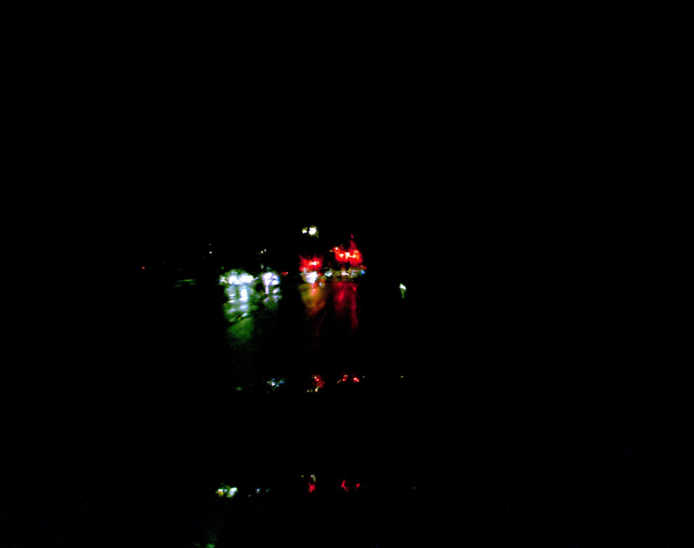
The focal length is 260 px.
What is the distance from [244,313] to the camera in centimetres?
1020

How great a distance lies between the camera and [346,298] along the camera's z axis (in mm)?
16413

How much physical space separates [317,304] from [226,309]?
4.11 meters

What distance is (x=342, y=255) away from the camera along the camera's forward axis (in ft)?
226

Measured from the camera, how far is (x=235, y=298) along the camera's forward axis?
633 inches

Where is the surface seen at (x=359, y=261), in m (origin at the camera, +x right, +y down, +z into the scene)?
(2.04, -2.97, 69.38)

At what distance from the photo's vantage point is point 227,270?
169 ft

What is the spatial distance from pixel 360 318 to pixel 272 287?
71.4 feet

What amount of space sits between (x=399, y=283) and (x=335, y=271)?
65159 mm

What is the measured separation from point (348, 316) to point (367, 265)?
197ft

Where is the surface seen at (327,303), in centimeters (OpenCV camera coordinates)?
(-121, 158, 1318)

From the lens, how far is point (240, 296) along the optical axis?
16930 millimetres

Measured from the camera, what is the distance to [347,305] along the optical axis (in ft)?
41.3

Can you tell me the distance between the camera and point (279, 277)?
1137 inches

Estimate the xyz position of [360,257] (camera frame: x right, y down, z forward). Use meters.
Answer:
(2.20, -3.90, 69.19)

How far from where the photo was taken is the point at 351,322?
8.39 metres
